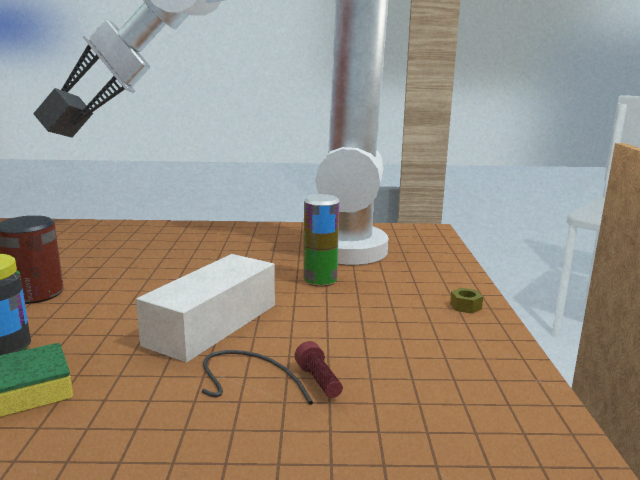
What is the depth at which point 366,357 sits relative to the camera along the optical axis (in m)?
0.678

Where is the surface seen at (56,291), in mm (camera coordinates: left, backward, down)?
(378, -822, 74)

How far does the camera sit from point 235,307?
2.383 feet

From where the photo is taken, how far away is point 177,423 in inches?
21.84

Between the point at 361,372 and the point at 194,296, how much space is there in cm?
21.5

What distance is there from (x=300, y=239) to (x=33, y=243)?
1.540 feet

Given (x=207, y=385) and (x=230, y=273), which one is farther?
(x=230, y=273)

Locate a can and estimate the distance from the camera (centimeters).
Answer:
(34, 255), 78.4 centimeters

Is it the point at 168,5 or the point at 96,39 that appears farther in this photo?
the point at 96,39

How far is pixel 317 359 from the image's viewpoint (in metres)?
0.625

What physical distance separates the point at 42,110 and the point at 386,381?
0.764 metres

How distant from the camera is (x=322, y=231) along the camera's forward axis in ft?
2.768

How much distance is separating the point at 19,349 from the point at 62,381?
0.125 metres

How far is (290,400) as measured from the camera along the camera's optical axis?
59.4 cm

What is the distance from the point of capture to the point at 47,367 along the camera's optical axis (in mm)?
587

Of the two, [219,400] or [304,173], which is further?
[304,173]

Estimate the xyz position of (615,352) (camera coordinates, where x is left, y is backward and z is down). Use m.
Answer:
(-0.590, -1.146, 0.225)

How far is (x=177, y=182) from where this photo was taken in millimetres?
4426
